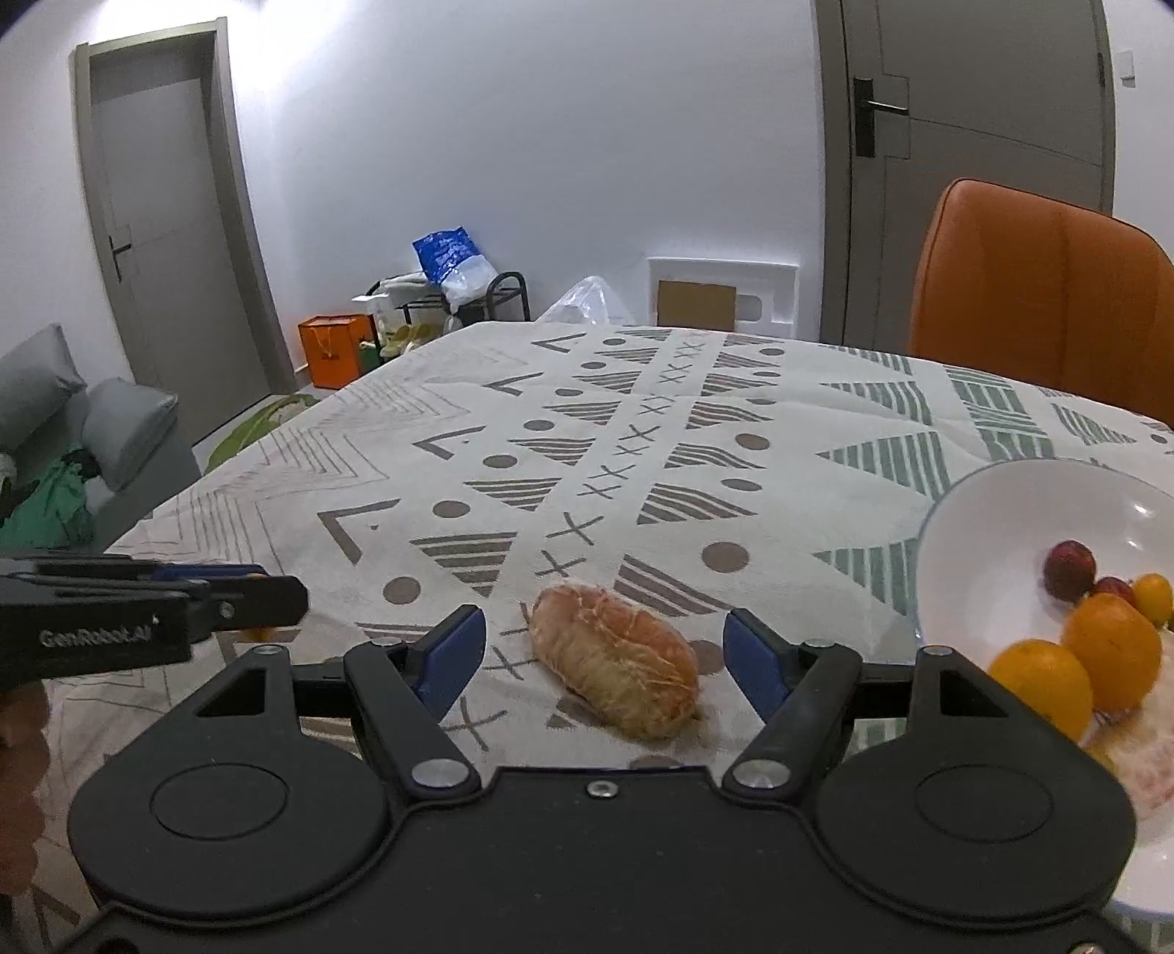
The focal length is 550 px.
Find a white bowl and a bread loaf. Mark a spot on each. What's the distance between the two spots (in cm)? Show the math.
White bowl: at (988, 534), depth ≈ 17.8 cm
Bread loaf: at (621, 657), depth ≈ 16.8 cm
Gap across the image ≈ 15.2 cm
Depth gap = 17.8 - 16.8 = 1.0 cm
Total distance = sqrt(gap across the image^2 + depth gap^2) = sqrt(15.2^2 + 1.0^2) = 15.2 cm
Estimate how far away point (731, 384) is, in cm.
34.9
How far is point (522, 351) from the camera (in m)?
0.447
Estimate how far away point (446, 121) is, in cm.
160.3
